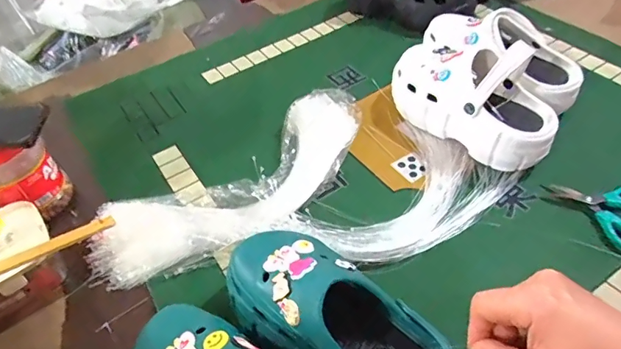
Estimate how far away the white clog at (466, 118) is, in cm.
62.4
